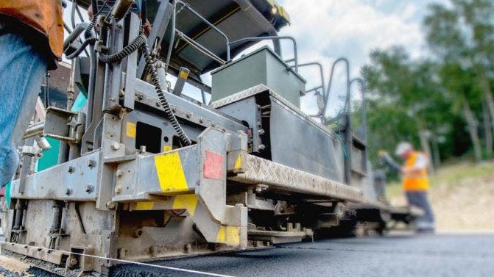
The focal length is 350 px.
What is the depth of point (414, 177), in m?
0.679
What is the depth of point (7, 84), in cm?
118.1
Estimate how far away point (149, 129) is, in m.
1.752
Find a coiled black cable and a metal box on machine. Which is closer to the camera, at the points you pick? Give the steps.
Coiled black cable: pixel (152, 71), depth ≈ 149.6 cm
Metal box on machine: pixel (257, 76), depth ≈ 213.4 cm
Comparison: 149.6 < 213.4
Closer: coiled black cable
